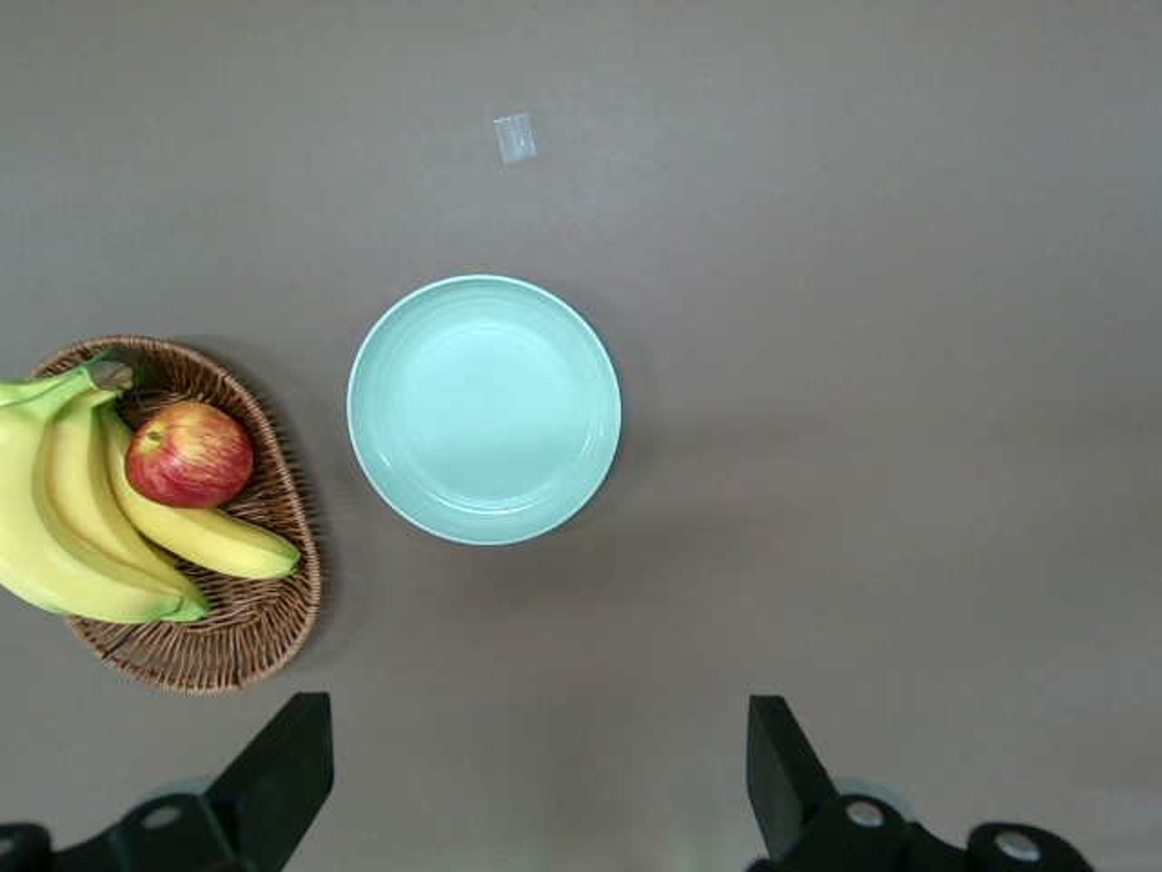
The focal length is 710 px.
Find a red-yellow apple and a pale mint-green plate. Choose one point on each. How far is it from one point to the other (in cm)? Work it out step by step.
Red-yellow apple: at (191, 455), depth ≈ 46.2 cm
Pale mint-green plate: at (482, 389), depth ≈ 52.6 cm
Offset in the image plane ≈ 18.9 cm
Depth offset = 52.6 - 46.2 = 6.4 cm
Distance = sqrt(offset in the image plane^2 + depth offset^2) = sqrt(18.9^2 + 6.4^2) = 20.0 cm
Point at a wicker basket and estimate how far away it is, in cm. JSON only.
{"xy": [256, 627], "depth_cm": 55.0}
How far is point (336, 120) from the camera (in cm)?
48.9
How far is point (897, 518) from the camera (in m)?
0.552
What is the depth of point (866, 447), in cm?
54.0
